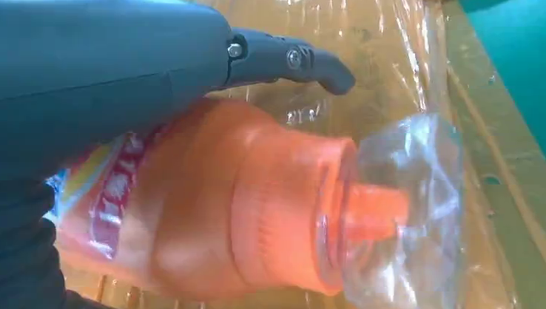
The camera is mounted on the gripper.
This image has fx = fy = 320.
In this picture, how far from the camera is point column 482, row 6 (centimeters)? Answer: 17.7 cm
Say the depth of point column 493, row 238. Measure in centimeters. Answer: 11.5 cm
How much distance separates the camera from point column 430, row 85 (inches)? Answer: 6.3 in
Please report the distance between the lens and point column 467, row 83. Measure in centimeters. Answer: 15.4 cm
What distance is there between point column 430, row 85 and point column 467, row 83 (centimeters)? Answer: 1.7 cm
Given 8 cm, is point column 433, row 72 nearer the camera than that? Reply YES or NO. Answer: NO
